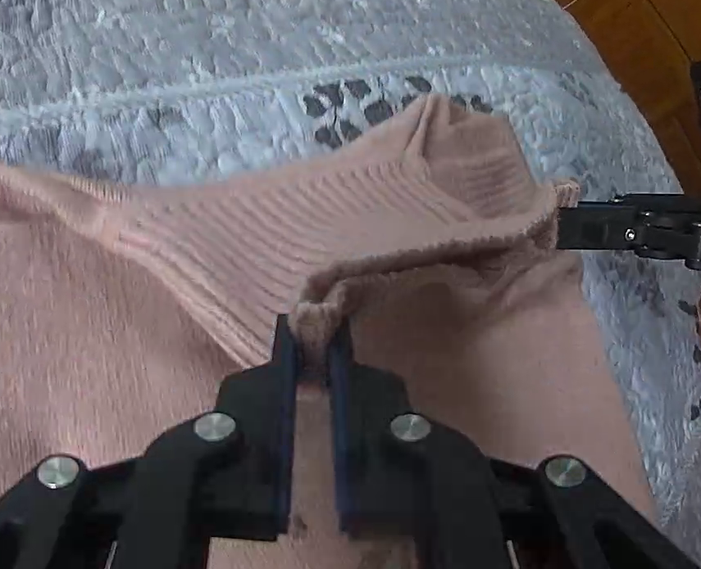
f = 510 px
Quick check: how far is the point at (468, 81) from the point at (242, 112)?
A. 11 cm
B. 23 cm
B

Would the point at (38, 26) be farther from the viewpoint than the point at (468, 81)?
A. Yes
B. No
B

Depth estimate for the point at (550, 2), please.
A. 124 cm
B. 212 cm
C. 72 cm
C

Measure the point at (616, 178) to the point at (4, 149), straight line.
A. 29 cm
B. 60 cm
B

